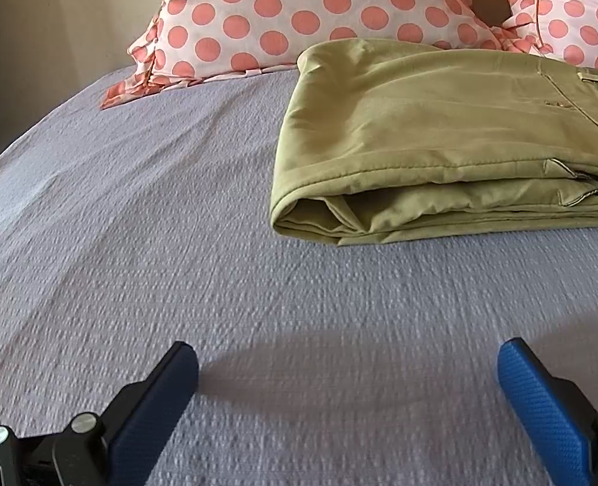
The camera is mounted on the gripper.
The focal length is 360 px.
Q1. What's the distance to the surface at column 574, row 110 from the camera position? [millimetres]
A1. ~192 mm.

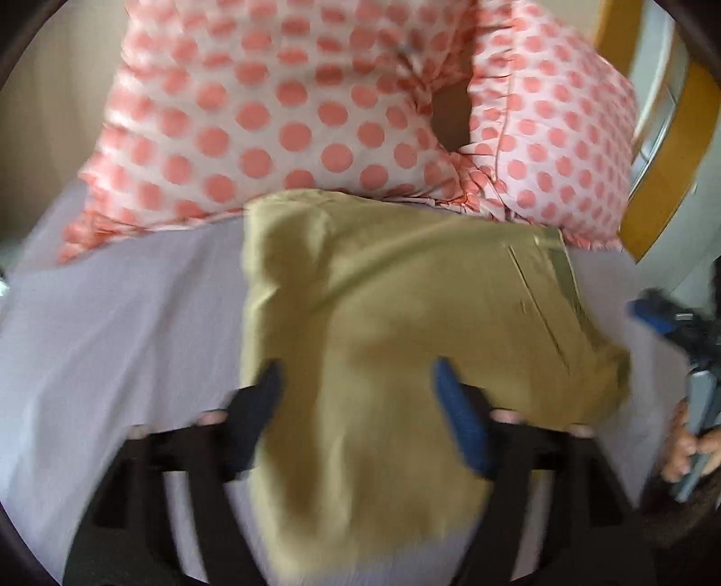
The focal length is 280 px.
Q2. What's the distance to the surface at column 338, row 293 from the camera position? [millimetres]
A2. ~187 mm.

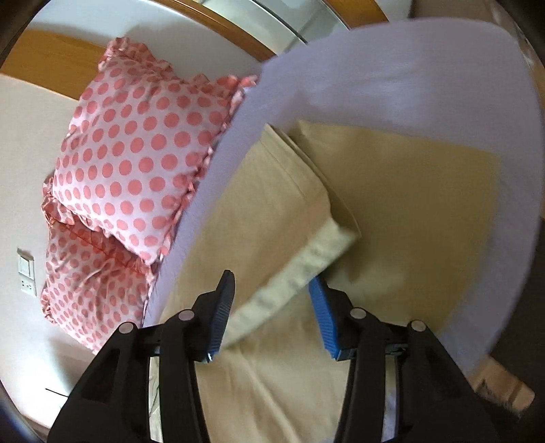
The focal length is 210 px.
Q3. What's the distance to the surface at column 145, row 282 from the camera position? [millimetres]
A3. ~383 mm.

